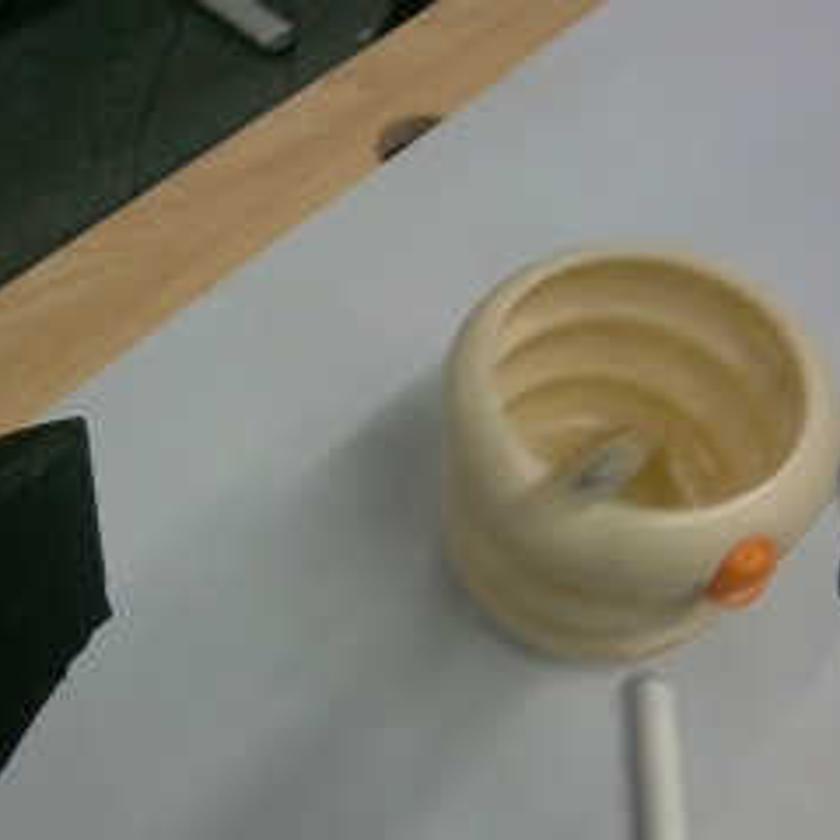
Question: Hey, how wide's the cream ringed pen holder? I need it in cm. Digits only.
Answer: 9.5

